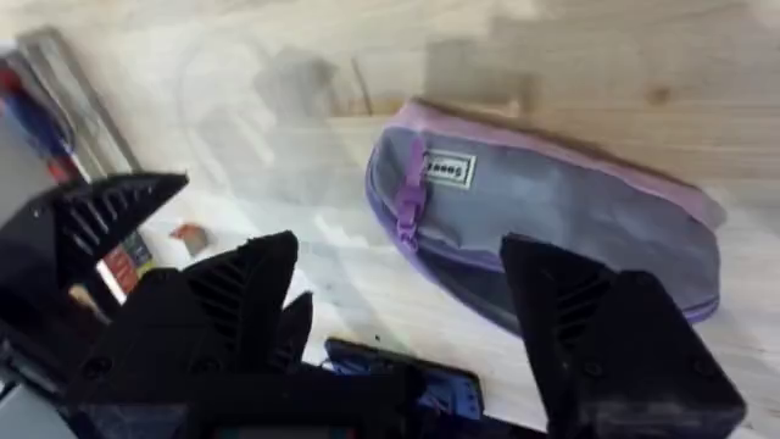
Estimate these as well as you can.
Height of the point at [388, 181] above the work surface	2.7 inches
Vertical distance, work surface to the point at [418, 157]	2.1 inches
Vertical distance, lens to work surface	11.2 inches
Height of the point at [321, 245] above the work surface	0.0 inches
